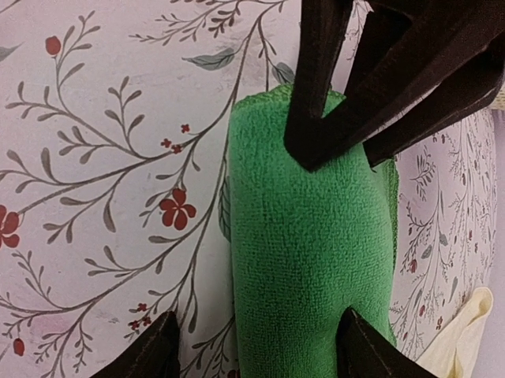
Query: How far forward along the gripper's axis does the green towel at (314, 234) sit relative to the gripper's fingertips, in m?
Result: 0.008 m
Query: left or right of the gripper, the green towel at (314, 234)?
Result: Right
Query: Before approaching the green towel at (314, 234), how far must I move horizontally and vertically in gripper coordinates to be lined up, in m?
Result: 0.018 m to the right and 0.038 m up
